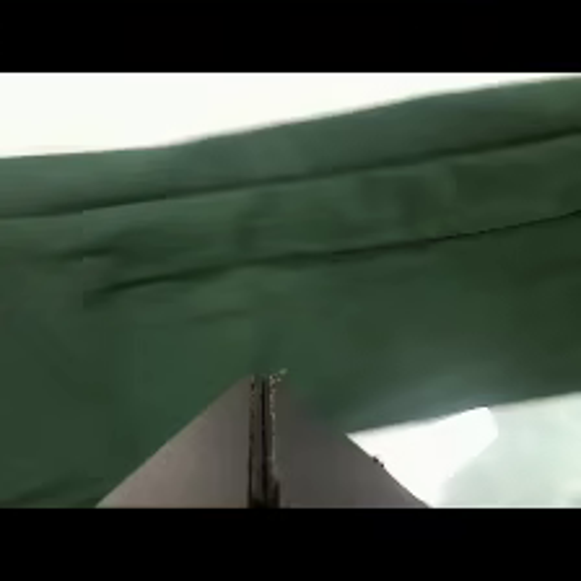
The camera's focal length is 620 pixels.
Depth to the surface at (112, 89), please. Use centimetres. 30.7 centimetres.
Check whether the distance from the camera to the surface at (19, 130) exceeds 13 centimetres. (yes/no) Yes.
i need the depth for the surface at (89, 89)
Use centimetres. 30.2 centimetres.
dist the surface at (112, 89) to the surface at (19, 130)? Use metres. 0.051 metres.
